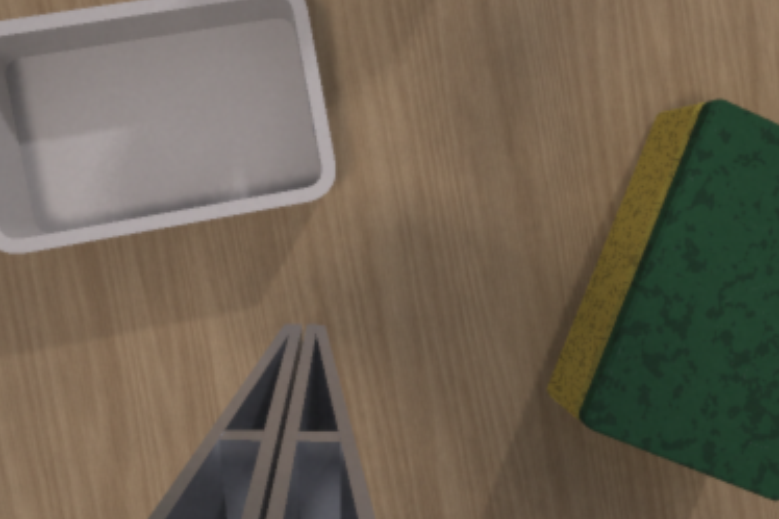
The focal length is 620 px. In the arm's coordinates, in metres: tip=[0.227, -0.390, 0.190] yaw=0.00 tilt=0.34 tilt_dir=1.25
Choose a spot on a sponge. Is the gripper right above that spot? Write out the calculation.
Sponge: pixel (725, 294)
Going straight down, the gripper lands at: (305, 285)
Gap right in the picture ≈ 0.116 m
Gap up in the picture ≈ 0.001 m
Picture right, in the arm's axes = (cos(yaw), sin(yaw)) = (cos(0.00), sin(0.00)) = (1.000, 0.000)
Picture up, in the arm's axes = (-sin(yaw), cos(yaw)) = (0.000, 1.000)
Move = gap right × picture right + gap up × picture up = 0.116 × (1.000, 0.000) + 0.001 × (0.000, 1.000) = (0.116, 0.001) m
Goal = tip + move = (0.227, -0.390) + (0.116, 0.001) = (0.343, -0.389) m
Length of the move = √(0.116² + 0.001²) = 0.116 m
Lined up (within 0.02 m)? 0.116 ≥ 0.02, so no
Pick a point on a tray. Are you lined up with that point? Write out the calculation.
Tray: pixel (142, 115)
Going straight down, the gripper lands at: (305, 285)
Gap right in the picture ≈ -0.049 m
Gap up in the picture ≈ 0.051 m
Picture right, in the arm's axes = (cos(yaw), sin(yaw)) = (cos(0.00), sin(0.00)) = (1.000, 0.000)
Picture up, in the arm's axes = (-sin(yaw), cos(yaw)) = (0.000, 1.000)
Move = gap right × picture right + gap up × picture up = -0.049 × (1.000, 0.000) + 0.051 × (0.000, 1.000) = (-0.049, 0.051) m
Goal = tip + move = (0.227, -0.390) + (-0.049, 0.051) = (0.178, -0.339) m
Length of the move = √((-0.049)² + 0.051²) = 0.071 m
Lined up (within 0.02 m)? 0.071 ≥ 0.02, so no
